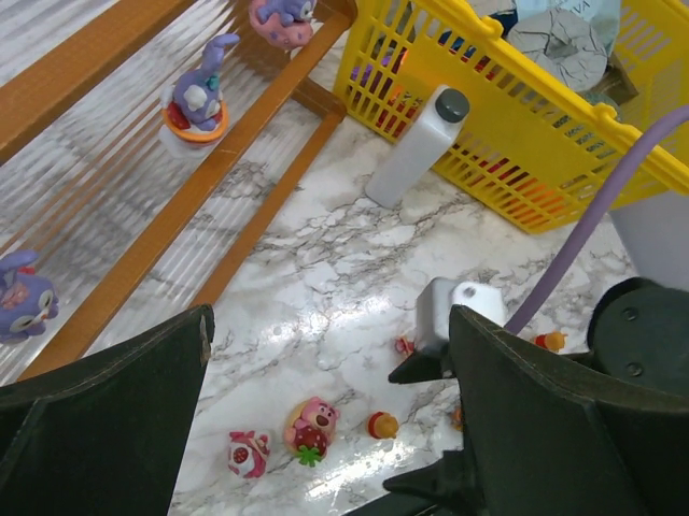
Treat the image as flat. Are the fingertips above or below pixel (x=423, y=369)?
Above.

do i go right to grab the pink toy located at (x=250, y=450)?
No.

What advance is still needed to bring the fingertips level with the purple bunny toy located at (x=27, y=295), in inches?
Roughly 2.0in.

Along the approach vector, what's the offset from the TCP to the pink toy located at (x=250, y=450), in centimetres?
Roughly 3.1cm.

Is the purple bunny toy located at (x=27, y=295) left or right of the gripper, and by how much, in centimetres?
Left by 16.7cm.

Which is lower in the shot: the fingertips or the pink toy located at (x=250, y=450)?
The pink toy located at (x=250, y=450).

